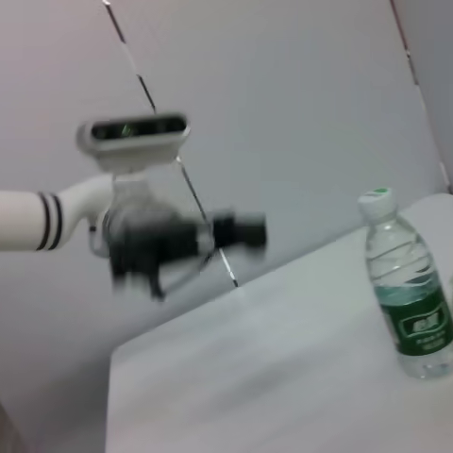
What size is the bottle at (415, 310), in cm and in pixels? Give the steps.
Actual span ≈ 18.2 cm
Opposite edges: (375, 189), (437, 376)
Apparent span = √((437 - 375)² + (376 - 189)²) = 197 px
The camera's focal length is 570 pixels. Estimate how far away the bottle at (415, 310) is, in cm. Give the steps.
Distance = focal length × actual span / apparent span = 570 × 18.2 / 197 = 52.7 cm
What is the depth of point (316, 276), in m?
0.852
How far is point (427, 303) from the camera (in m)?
0.499
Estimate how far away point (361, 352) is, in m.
0.614
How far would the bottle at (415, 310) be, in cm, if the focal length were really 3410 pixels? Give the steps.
Distance = focal length × actual span / apparent span = 3410 × 18.2 / 197 = 315.0 cm
